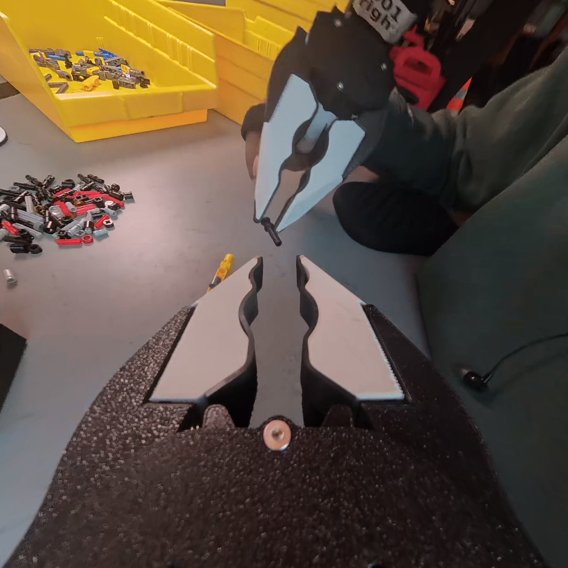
Find the depth of the pin at column 272, row 232. Roughly is fine. Approximately 17 centimetres.
Estimate the camera's range to the spot at pixel column 402, row 172. Roughly is fine. The camera is 35 centimetres from the spot at pixel column 402, row 172.
What is the depth value of the spot at pixel column 524, row 365? Roughly is fine. I'd estimate 16 centimetres.
Can you tell how far the spot at pixel column 419, row 398 is from the camera? Roughly is fine. The camera is 6 centimetres from the spot at pixel column 419, row 398.
How far is the spot at pixel column 112, row 181 from where the picture was taken? Roughly is fine. Somewhere near 26 centimetres.
Is the spot at pixel column 63, row 52 less than 20 centimetres out from the lens? Yes or no? No.
